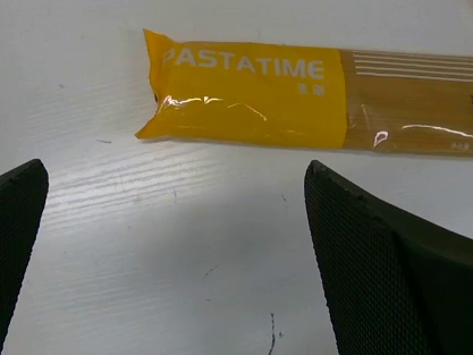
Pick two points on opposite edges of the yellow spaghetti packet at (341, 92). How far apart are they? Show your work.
Real size ≈ 7.6 cm
Edges: (338, 148), (345, 51)
Apparent size = √((345 - 338)² + (148 - 51)²) = 97 px
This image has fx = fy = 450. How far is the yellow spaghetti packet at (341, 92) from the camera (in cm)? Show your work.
Depth = focal length × real size / apparent size = 450 × 7.6 / 97 = 35.3 cm
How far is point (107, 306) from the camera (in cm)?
32.5
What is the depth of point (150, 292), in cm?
32.8
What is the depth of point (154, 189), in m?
0.342
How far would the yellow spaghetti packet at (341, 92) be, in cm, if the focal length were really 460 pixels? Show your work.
Depth = focal length × real size / apparent size = 460 × 7.6 / 97 = 36.0 cm
